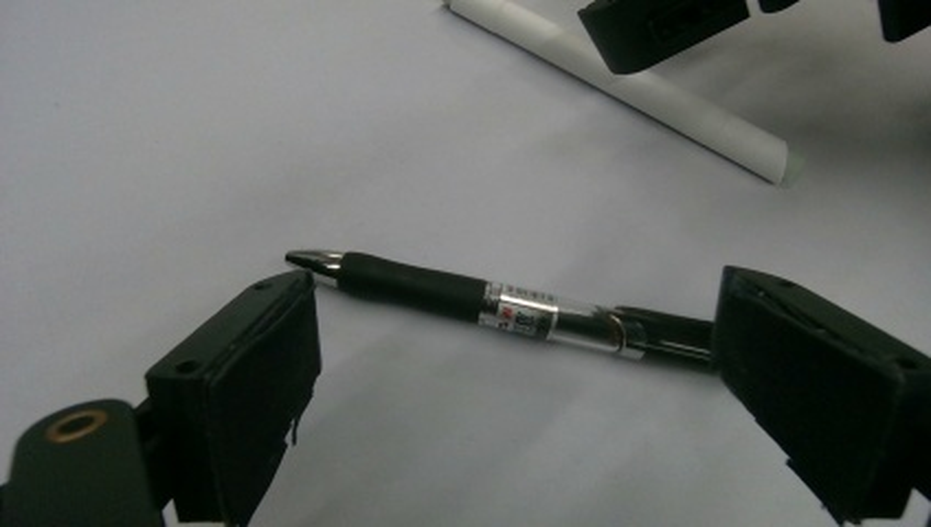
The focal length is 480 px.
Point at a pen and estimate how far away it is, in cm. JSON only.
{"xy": [631, 332], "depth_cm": 12.4}
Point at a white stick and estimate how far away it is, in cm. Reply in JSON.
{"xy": [712, 126], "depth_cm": 15.9}
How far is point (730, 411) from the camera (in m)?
0.123
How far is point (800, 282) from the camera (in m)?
0.142
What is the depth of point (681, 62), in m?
0.187
